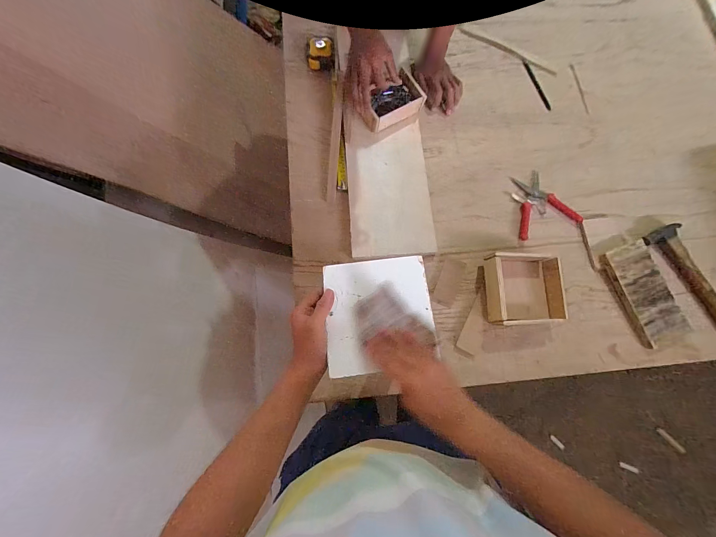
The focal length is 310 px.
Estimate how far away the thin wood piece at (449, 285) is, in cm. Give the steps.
Edge pixels: (457, 259), (441, 305)
Physical span across the view ≈ 10.9 cm
Span in the image = √((457 - 441)² + (305 - 259)²) = 49 px
Distance from the camera = focal length · physical span / span in the image = 310 · 10.9 / 49 = 69.0 cm
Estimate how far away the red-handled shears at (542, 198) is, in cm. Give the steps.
Edge pixels: (518, 235), (583, 219)
Physical span across the view ≈ 16.1 cm
Span in the image = √((583 - 518)² + (235 - 219)²) = 67 px
Distance from the camera = focal length · physical span / span in the image = 310 · 16.1 / 67 = 74.5 cm
